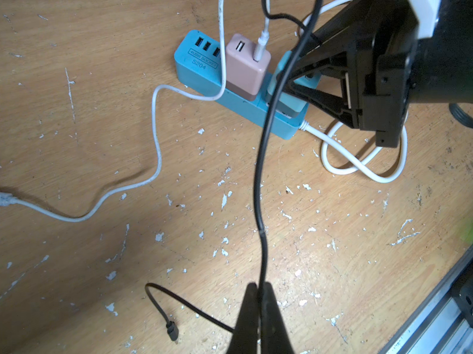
The camera sees the blue power strip at a depth of 8in.
